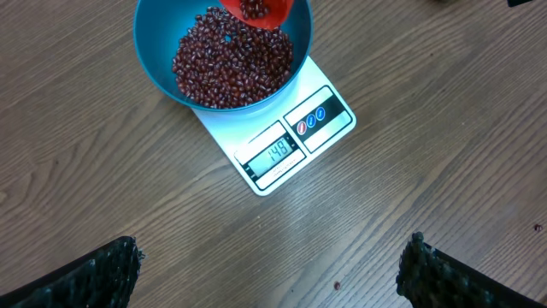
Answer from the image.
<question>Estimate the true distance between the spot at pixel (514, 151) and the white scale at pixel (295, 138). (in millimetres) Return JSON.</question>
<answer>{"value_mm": 285}</answer>
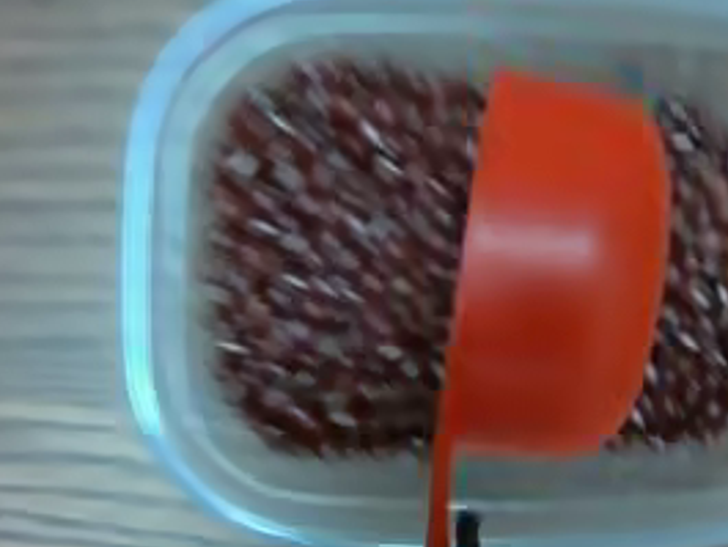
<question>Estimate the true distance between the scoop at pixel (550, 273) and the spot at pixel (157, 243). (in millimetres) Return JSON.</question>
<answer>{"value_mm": 82}</answer>
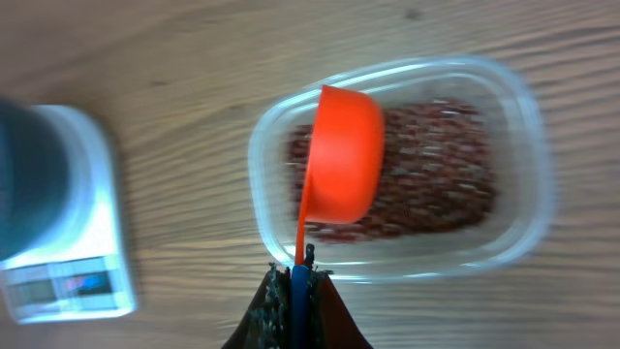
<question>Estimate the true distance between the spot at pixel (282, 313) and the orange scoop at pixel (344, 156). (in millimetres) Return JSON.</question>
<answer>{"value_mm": 67}</answer>
